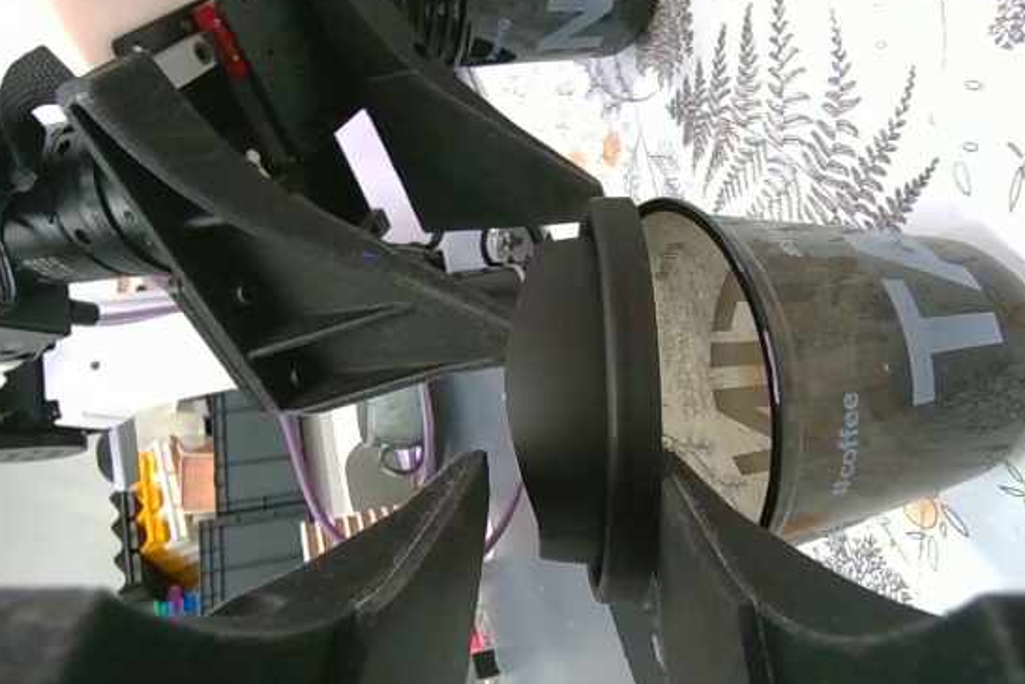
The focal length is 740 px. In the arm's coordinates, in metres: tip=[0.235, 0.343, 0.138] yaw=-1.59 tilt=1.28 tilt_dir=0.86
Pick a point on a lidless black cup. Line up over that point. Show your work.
Lidless black cup: at (849, 371)
Spot straight below the gripper: (1005, 407)
Gap right in the image ~ 0.019 m, after correcting for the viewing angle (in raw pixels, the point is left of the landing spot)
Gap up in the image ~ 0.018 m
Image right, in the arm's axes = (cos(yaw), sin(yaw)) = (cos(-1.59), sin(-1.59)) = (-0.019, -1.000)
Image up, in the arm's axes = (-sin(yaw), cos(yaw)) = (1.000, -0.019)
Move = gap right * image right + gap up * image up = 0.019 * (-0.019, -1.000) + 0.018 * (1.000, -0.019) = (0.018, -0.019) m
New position = tip + move = (0.235, 0.343) + (0.018, -0.019) = (0.253, 0.324) m
Length of the move = sqrt(0.018**2 + (-0.019)**2) = 0.026 m
Lined up before the move (within 0.02 m)? 0.026 >= 0.02, so no
